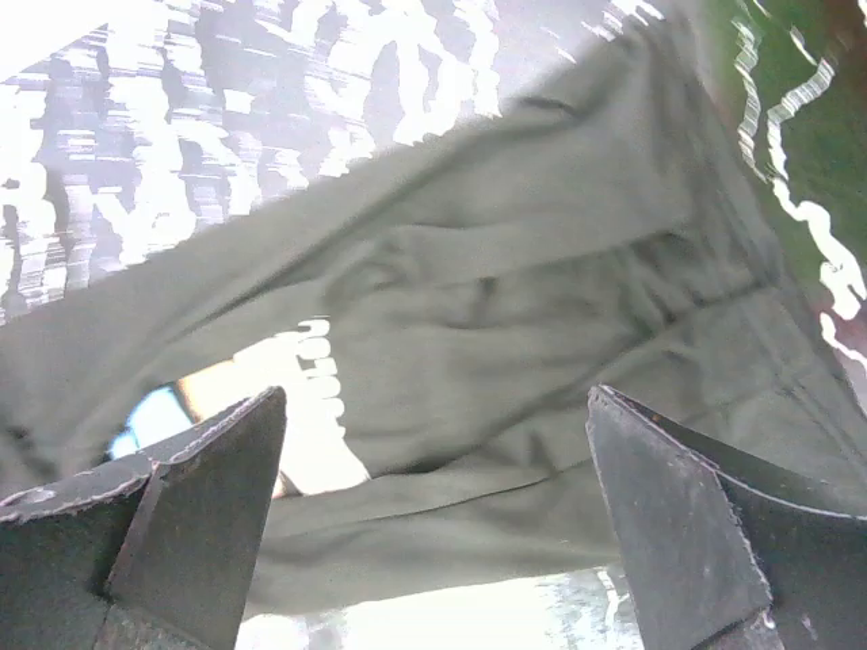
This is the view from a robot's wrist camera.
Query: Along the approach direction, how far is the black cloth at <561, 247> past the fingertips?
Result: 5.2 inches.
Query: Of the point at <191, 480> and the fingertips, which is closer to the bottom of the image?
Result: The point at <191, 480>.
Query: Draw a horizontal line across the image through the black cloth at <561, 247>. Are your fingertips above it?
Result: No.
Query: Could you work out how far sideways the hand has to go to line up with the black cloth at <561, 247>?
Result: 2.6 inches to the right.
